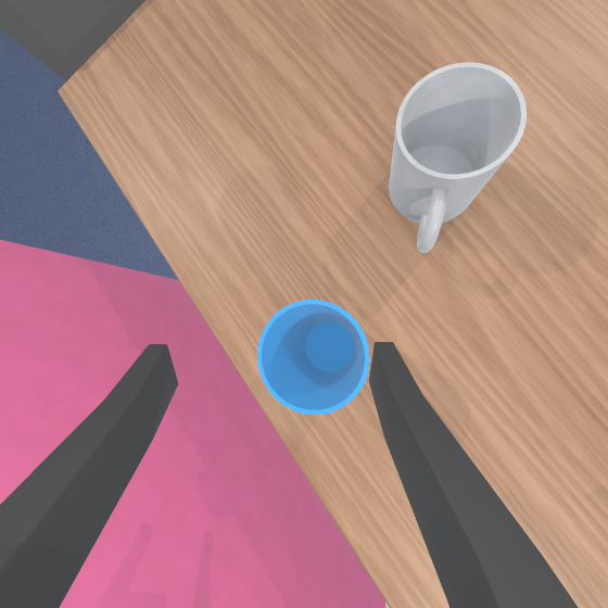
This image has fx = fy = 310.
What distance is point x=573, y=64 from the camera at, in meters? 0.259 m
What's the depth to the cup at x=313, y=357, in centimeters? 28.7 cm
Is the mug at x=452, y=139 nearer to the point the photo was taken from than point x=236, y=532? yep
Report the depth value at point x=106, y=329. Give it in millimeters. 584 mm
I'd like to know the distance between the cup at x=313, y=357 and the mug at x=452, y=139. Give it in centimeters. 22.7 cm
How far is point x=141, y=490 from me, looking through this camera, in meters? 0.440 m
